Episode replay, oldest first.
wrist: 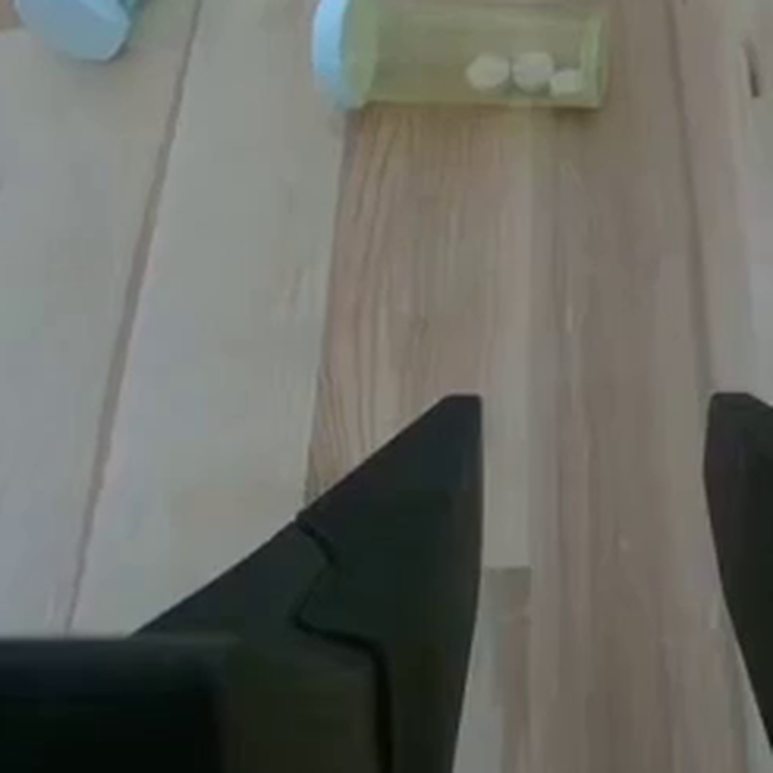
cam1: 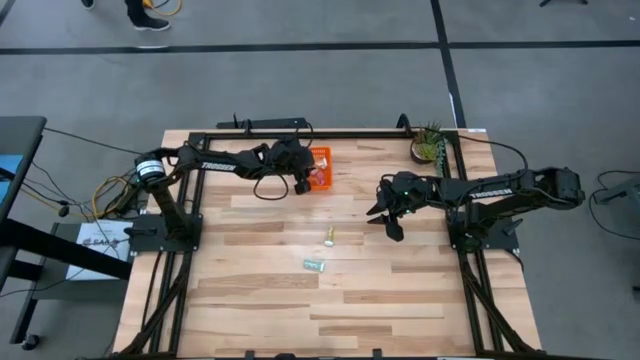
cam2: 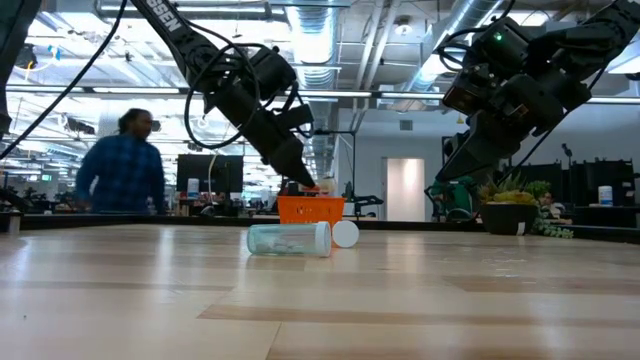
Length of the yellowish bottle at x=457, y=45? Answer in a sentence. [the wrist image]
I'd guess 64 mm.

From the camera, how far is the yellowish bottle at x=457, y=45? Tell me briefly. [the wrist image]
Close to 238 mm.

